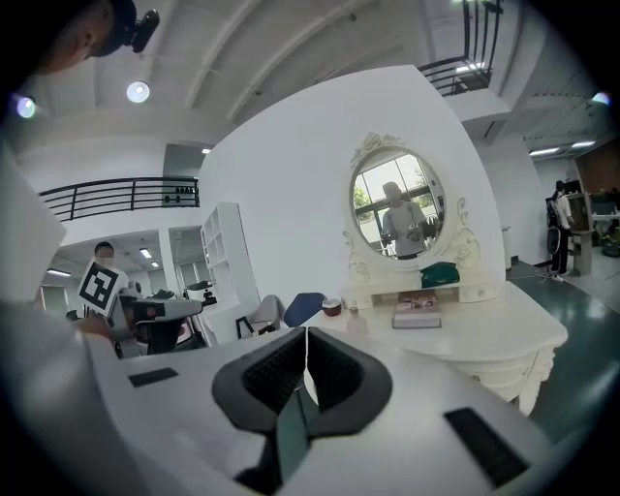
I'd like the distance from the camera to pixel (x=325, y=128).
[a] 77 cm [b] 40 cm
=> a
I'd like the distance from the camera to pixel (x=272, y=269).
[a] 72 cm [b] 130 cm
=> b
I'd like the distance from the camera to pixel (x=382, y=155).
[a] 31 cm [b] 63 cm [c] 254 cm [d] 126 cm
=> b
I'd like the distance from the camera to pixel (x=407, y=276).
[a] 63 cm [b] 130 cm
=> a
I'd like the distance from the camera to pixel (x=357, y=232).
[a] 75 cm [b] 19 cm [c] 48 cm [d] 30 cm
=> a
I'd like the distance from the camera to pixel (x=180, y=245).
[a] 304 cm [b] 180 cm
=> a
